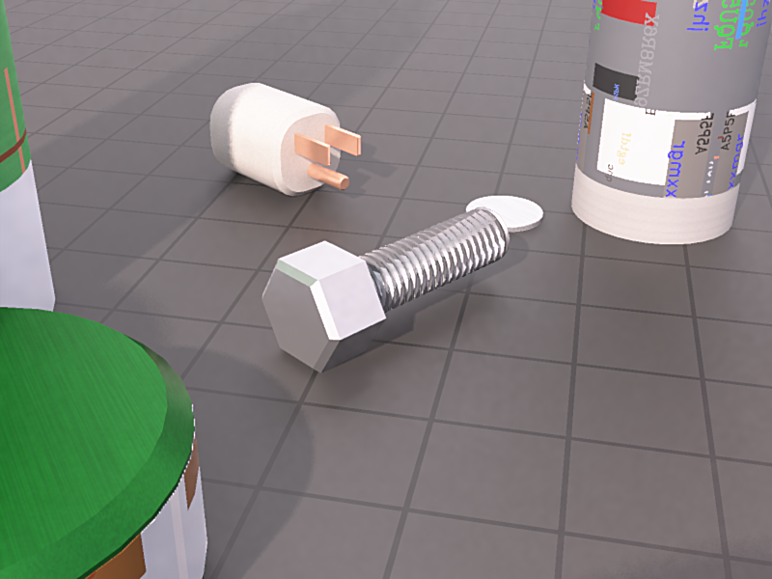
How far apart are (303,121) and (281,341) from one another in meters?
0.100

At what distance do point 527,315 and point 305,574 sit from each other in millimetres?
107

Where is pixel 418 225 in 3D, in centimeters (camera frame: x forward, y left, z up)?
(30.6, -1.0, 2.0)

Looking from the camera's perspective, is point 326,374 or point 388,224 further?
point 388,224

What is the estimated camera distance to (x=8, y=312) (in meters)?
0.186

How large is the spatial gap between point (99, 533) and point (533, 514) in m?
0.087

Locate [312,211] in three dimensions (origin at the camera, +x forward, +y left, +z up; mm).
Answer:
(314, 24, 25)

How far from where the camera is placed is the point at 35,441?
151mm

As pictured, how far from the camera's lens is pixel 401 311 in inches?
10.17

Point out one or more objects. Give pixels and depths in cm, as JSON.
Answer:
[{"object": "bolt", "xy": [351, 291], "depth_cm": 22.5}, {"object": "coin", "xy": [511, 211], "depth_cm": 31.0}]

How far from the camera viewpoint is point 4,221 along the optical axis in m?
0.227

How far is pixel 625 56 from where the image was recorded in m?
0.276

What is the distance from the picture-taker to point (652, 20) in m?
0.267

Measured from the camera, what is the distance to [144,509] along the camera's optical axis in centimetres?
14.2

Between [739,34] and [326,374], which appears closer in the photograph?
[326,374]

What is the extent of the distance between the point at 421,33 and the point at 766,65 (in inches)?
6.80

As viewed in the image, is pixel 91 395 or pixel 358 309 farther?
pixel 358 309

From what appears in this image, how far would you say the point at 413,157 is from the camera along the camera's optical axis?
1.172 feet
